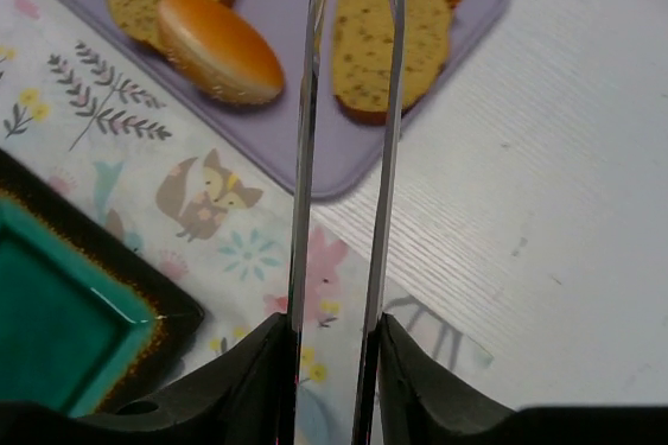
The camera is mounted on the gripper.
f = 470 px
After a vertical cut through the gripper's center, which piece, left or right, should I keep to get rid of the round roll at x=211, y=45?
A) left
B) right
B) right
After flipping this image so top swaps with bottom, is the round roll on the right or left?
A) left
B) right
A) left
